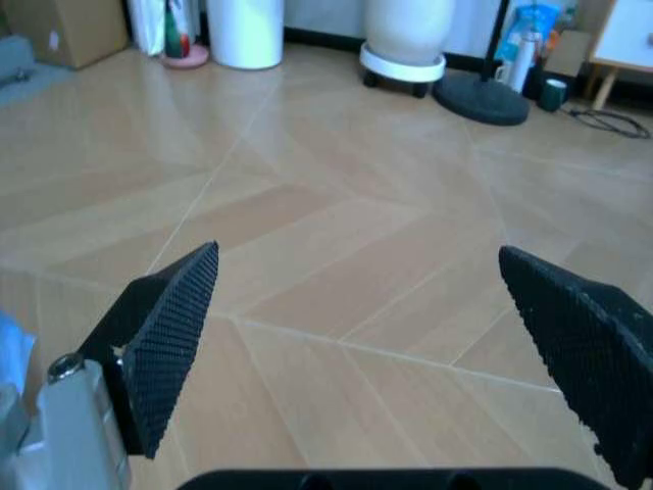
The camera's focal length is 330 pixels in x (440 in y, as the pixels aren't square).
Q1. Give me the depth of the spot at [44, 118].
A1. roughly 106.6 centimetres

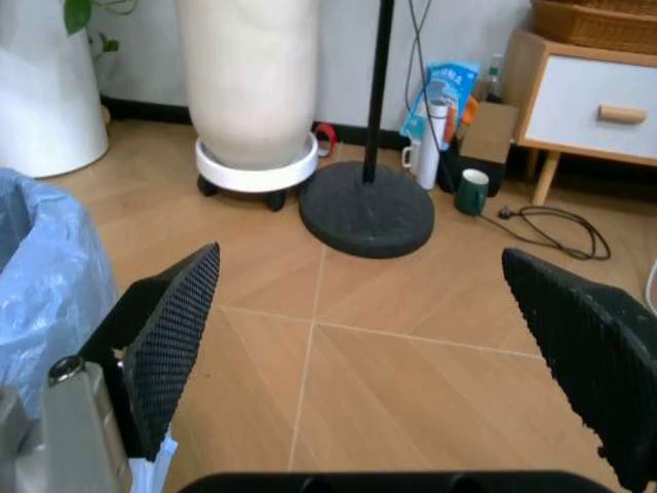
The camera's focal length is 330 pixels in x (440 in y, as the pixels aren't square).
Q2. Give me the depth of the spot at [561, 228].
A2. roughly 105.5 centimetres

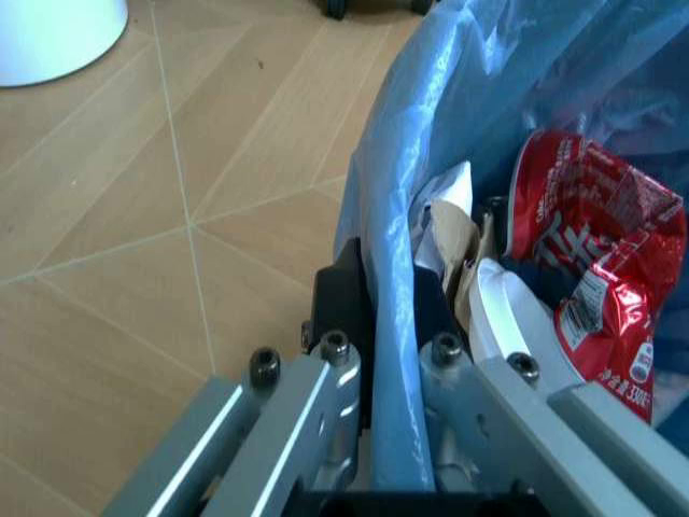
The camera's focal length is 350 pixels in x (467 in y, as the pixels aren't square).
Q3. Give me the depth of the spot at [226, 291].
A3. roughly 49.7 centimetres

